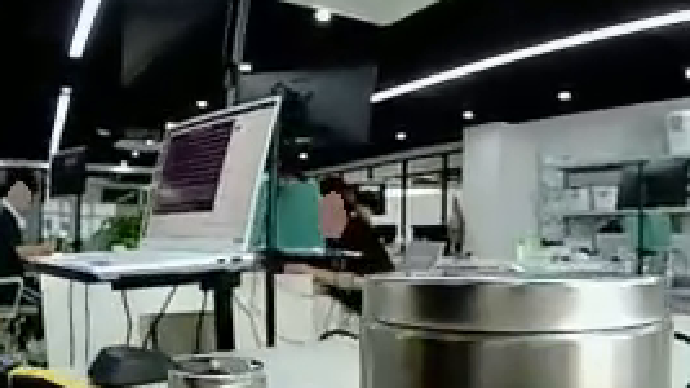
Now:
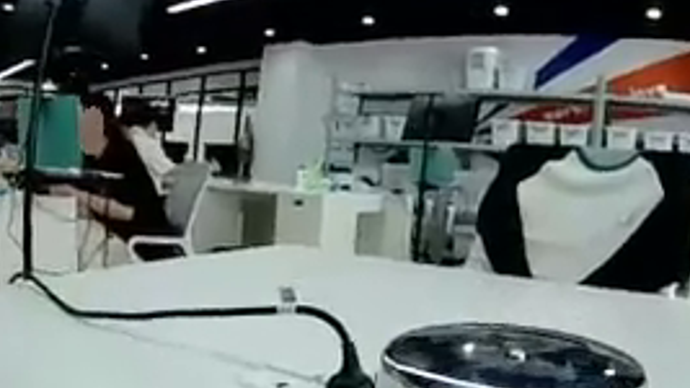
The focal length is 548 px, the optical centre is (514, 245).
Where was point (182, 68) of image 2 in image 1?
[382, 154]
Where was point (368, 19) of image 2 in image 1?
[564, 94]
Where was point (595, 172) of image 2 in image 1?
out of view
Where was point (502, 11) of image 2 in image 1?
out of view
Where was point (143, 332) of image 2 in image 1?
hidden
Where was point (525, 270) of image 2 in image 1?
out of view
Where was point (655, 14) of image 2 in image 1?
out of view
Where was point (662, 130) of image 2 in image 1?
out of view
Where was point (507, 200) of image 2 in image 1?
out of view
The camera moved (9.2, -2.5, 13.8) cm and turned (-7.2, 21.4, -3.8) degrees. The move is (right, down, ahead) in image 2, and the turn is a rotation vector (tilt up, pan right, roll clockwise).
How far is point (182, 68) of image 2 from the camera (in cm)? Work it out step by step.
In image 1: (382, 154)
Lens distortion: too large to triangulate
Depth ≈ 497.2 cm
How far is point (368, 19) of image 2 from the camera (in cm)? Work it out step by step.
In image 1: (564, 94)
Lens distortion: too large to triangulate
Depth ≈ 524.9 cm
